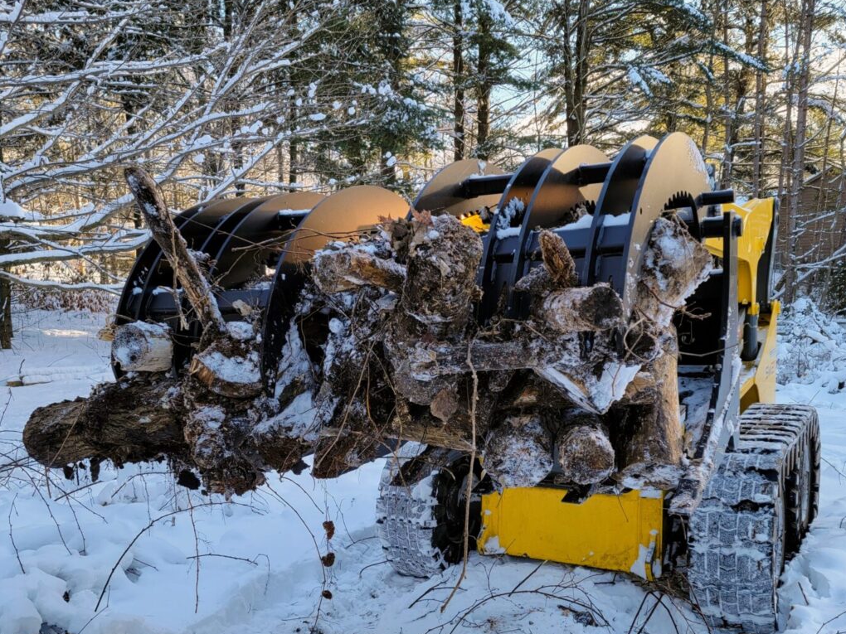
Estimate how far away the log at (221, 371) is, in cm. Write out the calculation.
Opposite edges: (189, 367), (260, 367)
Actual span ≈ 23.8 cm
Span in the image = 260 − 189 = 71 px
Focal length ≈ 700 px
Distance = focal length × actual span / span in the image = 700 × 23.8 / 71 = 234.6 cm
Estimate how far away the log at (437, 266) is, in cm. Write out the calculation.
Opposite edges: (452, 215), (452, 333)
Actual span ≈ 33.2 cm
Span in the image = 333 − 215 = 118 px
Distance = focal length × actual span / span in the image = 700 × 33.2 / 118 = 196.9 cm
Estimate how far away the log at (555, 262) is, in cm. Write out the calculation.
Opposite edges: (545, 229), (569, 287)
Actual span ≈ 17.7 cm
Span in the image = √((569 − 545)² + (287 − 229)²) = 63 px
Distance = focal length × actual span / span in the image = 700 × 17.7 / 63 = 196.7 cm
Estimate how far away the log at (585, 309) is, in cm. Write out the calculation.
Opposite edges: (535, 315), (622, 304)
Actual span ≈ 23.5 cm
Span in the image = √((622 − 535)² + (315 − 304)²) = 88 px
Distance = focal length × actual span / span in the image = 700 × 23.5 / 88 = 186.9 cm
